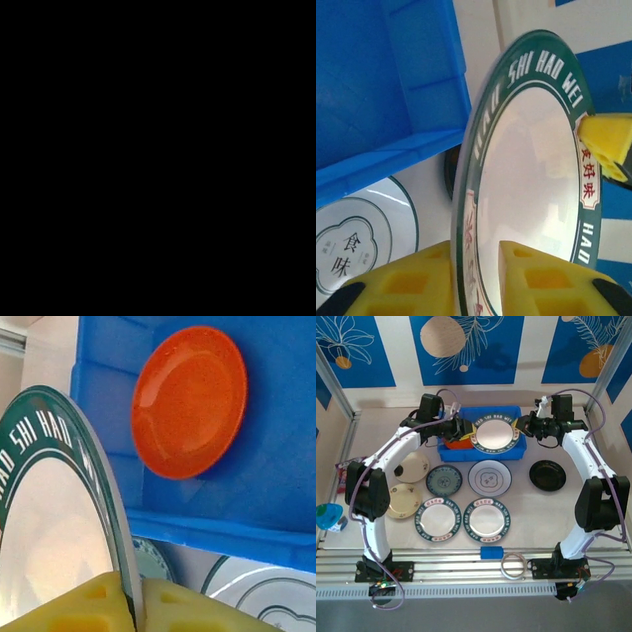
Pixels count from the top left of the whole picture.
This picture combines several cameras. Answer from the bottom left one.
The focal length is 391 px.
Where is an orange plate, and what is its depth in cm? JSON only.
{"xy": [189, 402], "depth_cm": 39.2}
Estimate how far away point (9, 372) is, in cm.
85.6
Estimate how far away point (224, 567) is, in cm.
33.5
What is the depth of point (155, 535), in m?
0.29
